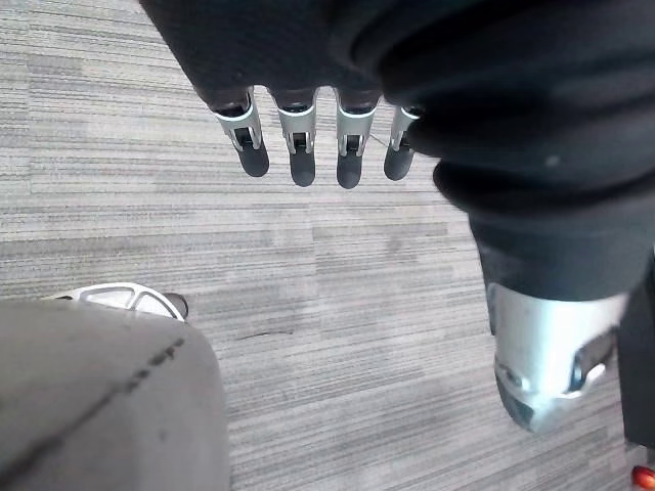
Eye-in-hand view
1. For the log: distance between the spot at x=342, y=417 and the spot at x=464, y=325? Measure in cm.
approx. 34.9 centimetres
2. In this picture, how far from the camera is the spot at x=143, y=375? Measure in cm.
approx. 13.3 centimetres
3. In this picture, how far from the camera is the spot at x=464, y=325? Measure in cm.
approx. 73.7 centimetres
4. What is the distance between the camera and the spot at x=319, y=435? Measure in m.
approx. 0.610 metres
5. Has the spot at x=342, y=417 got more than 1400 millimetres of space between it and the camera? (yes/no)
no
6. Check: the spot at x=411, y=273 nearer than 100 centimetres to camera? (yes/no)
yes
